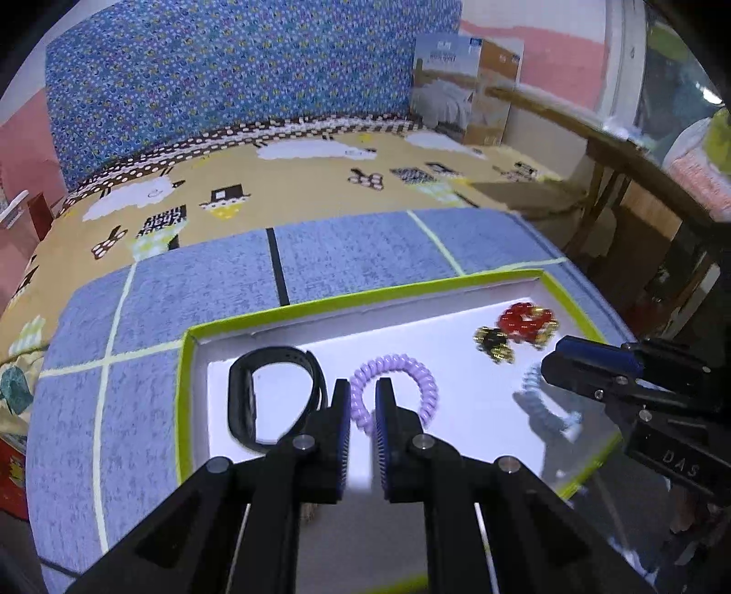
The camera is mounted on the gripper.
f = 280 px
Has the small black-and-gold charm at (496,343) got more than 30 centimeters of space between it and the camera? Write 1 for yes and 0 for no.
0
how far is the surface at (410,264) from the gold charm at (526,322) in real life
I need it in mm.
111 millimeters
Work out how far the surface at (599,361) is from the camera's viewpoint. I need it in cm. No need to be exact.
10 centimeters
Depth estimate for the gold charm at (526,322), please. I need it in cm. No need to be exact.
19 centimeters
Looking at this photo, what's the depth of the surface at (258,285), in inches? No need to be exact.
8 inches
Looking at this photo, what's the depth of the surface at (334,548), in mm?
99 millimeters
